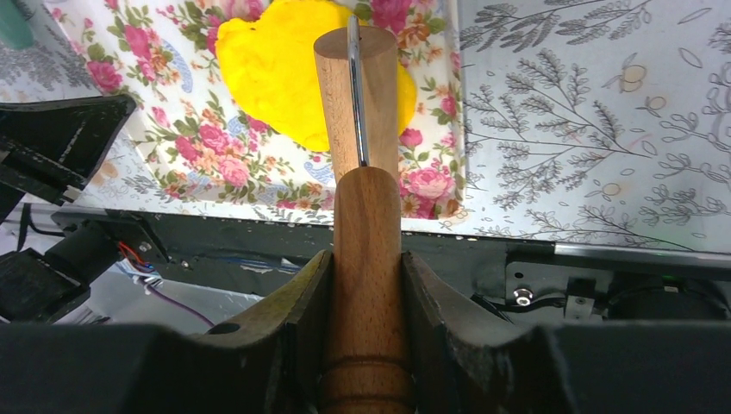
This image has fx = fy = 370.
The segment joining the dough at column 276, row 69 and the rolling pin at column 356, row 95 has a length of 10 centimeters.
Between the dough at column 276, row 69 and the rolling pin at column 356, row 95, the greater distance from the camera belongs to the dough.
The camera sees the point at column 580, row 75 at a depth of 19 centimeters.
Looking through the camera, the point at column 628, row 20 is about 17 centimeters away.
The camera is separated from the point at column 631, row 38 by 18 centimeters.
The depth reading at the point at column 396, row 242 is 14 centimeters.
